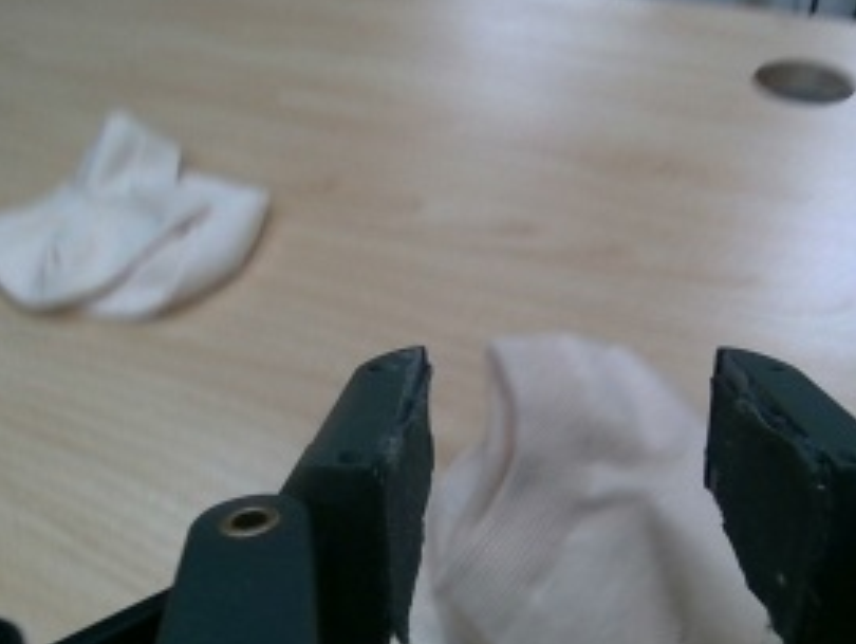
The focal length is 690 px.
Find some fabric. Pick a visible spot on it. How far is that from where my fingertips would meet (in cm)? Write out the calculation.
Where the fingertips would meet: at (569, 417), depth: about 11.2 cm
Fabric: at (141, 230), depth: about 25.5 cm
Ahead = object depth - fingertip depth = 25.5 - 11.2 = 14.3 cm
Right of the fingertips: about -14.8 cm
Down from the fingertips: about -5.9 cm
Total distance = sqrt(ahead^2 + right^2 + down^2) = sqrt(14.3^2 + (-14.8)^2 + (-5.9)^2) = 21.4 cm
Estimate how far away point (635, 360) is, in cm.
21.4
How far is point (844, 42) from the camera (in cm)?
36.1
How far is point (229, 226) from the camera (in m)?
0.256
